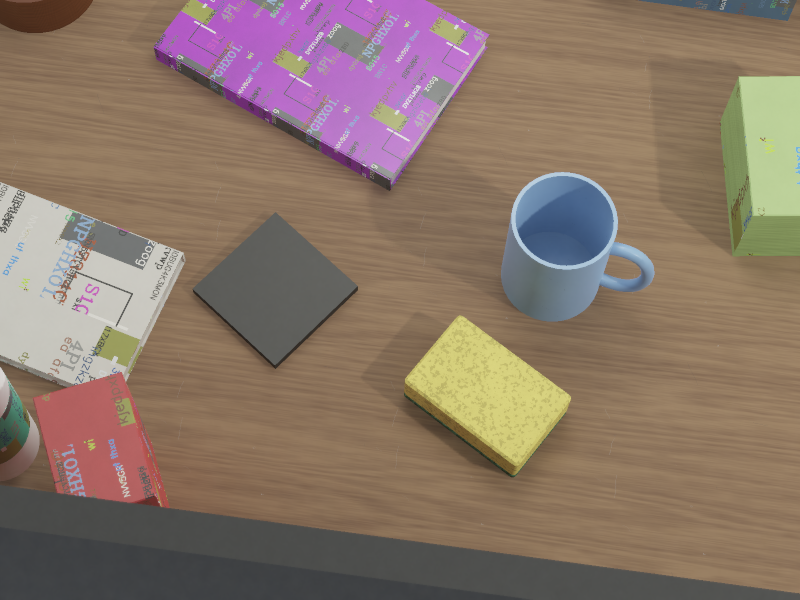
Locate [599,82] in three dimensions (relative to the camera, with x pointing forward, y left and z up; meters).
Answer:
(1.398, -0.166, 0.181)

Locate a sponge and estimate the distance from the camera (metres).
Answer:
(486, 396), 1.258 metres

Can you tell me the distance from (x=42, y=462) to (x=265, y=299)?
0.210 metres

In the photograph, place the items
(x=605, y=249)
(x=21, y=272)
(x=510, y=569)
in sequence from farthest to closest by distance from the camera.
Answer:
(x=21, y=272) → (x=605, y=249) → (x=510, y=569)

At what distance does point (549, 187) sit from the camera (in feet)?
4.146

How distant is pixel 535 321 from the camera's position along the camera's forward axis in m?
1.319

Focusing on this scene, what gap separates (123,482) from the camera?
109.4 cm

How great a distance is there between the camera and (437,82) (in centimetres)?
137.1

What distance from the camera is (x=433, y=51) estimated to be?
138.1cm

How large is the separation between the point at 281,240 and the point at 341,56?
166 millimetres

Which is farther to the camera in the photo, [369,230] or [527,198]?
[369,230]

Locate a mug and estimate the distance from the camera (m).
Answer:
[565, 237], 1.341 m

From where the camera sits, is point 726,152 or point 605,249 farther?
point 726,152

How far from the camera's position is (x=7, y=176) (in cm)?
135.7

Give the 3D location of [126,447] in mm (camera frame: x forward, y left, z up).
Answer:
(1103, 179, -97)

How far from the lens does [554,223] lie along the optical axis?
1327mm

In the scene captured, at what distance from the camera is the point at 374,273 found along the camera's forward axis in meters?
1.331

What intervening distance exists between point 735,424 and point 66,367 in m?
0.513

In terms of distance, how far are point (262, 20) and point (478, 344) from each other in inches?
13.25
